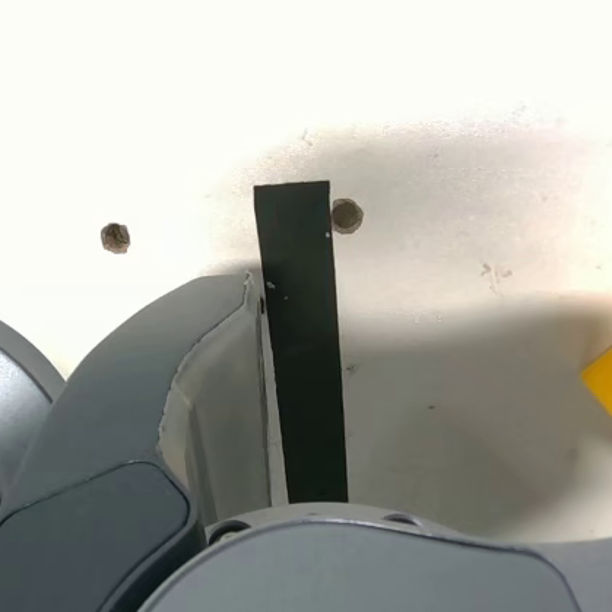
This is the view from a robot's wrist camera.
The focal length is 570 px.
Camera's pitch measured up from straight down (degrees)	21
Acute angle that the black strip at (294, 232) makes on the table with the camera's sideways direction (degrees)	85
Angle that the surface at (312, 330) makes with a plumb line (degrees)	90
